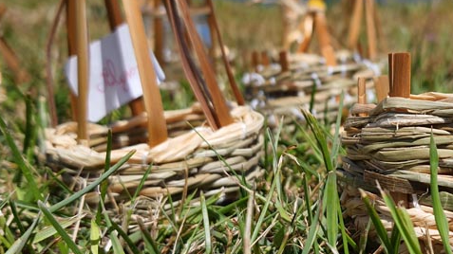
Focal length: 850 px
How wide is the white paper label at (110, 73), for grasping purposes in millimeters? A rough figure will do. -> Just about 43 mm.
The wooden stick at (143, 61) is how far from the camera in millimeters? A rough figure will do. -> I'd estimate 341 mm.
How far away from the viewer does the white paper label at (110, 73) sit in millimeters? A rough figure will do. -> 368 mm or so.
